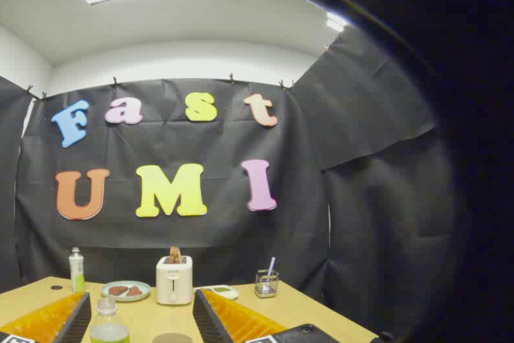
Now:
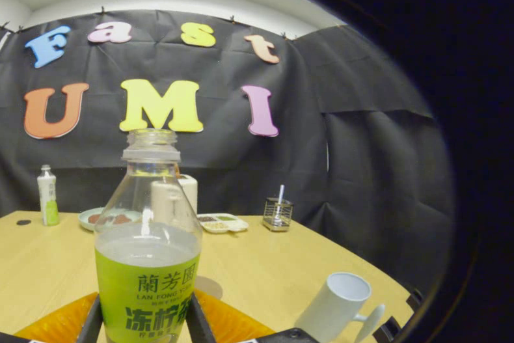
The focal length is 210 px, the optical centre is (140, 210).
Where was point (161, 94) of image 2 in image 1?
[170, 180]
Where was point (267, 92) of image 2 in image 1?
[265, 163]
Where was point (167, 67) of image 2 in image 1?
[175, 149]
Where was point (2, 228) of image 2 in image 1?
[38, 290]
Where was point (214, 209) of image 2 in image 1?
[215, 282]
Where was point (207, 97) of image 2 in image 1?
[210, 178]
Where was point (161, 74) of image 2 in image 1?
[169, 158]
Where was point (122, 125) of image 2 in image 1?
[138, 212]
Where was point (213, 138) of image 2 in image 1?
[216, 219]
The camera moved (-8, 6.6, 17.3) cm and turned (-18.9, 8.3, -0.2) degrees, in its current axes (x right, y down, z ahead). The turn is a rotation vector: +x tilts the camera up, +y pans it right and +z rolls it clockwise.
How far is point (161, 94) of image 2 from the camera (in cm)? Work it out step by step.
In image 1: (170, 180)
Lens distortion: too large to triangulate
Depth ≈ 74.5 cm
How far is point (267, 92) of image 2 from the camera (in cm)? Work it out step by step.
In image 1: (265, 163)
Lens distortion: too large to triangulate
Depth ≈ 68.7 cm
